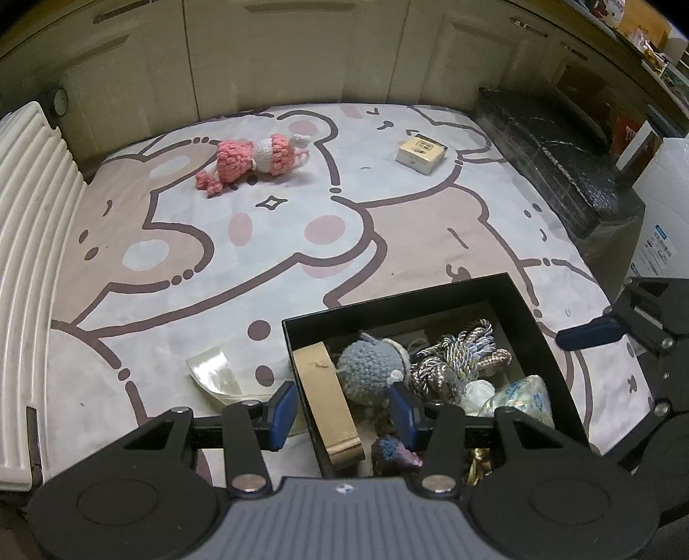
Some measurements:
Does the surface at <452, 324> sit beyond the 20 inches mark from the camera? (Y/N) N
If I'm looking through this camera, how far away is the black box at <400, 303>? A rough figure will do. about 10 inches
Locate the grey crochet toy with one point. <366, 370>
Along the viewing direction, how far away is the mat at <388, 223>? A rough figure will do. about 14 inches
